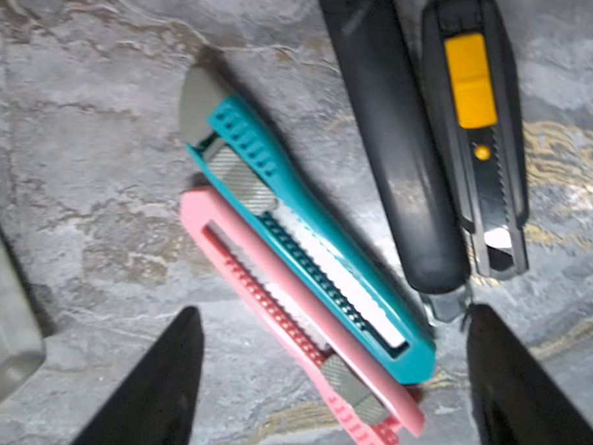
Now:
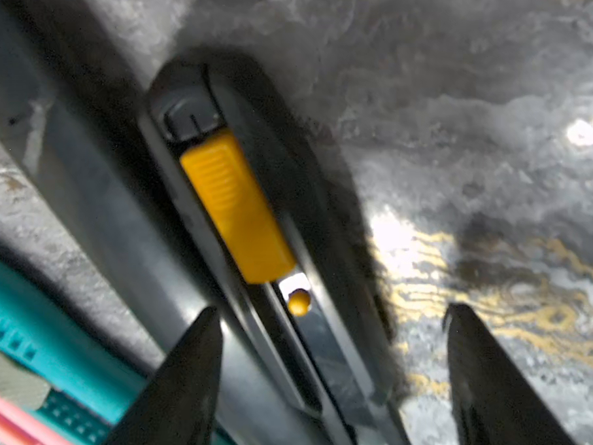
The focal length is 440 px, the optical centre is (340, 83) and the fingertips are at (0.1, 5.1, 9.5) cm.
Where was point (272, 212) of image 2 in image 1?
[493, 85]
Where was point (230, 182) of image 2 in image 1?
[474, 61]
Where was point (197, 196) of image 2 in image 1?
[447, 67]
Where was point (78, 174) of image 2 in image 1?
[375, 41]
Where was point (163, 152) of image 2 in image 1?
[435, 36]
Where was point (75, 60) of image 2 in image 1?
out of view
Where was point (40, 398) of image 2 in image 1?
[266, 206]
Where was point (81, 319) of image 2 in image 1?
[295, 162]
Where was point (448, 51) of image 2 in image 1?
out of view
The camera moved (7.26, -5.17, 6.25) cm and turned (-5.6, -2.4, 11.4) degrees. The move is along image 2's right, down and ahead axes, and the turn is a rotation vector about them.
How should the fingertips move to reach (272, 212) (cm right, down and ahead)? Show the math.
Match in image 1: (493, 85)
Lens distortion: small
Without the rotation = (493, 85) rotated by (5.6, 2.4, -11.4) degrees = (508, 9)
Parallax in x = 508 - 272 = 236 px
Pixels from centre = 508 - 340 = 168 px
Depth = (focal length * move right - pixels from centre * move ahead) / parallax = (440 * 7.26 - 168 * 6.25) / 236 = (3194.4 - 1050) / 236 = 2144.4 / 236 = 9.1 cm
Right of the camera: about -1.4 cm
Down from the camera: about 2.5 cm
From the fingertips = (right, down, depth) - fingertips = (-1.4, 2.5, 9.1) - (0.1, 5.1, 9.5) = (-1.5, -2.6, -0.4) cm
Between the fingers? no
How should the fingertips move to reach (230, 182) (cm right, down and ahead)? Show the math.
Match in image 1: (474, 61)
Lens distortion: small
Without the rotation = (474, 61) rotated by (5.6, 2.4, -11.4) degrees = (485, -12)
Parallax in x = 485 - 230 = 255 px
Pixels from centre = 485 - 340 = 145 px
Depth = (focal length * move right - pixels from centre * move ahead) / parallax = (440 * 7.26 - 145 * 6.25) / 255 = (3194.4 - 906.25) / 255 = 2288.15 / 255 = 9.0 cm
Right of the camera = (x - centre x) * depth / focal length = (230 - 340) * 9.0 / 440 = -2.2 cm
Down from the camera = (y - centre y) * depth / focal length = (182 - 83) * 9.0 / 440 = 2.0 cm
From the fingertips = (right, down, depth) - fingertips = (-2.2, 2.0, 9.0) - (0.1, 5.1, 9.5) = (-2.3, -3.1, -0.5) cm
Between the fingers? no
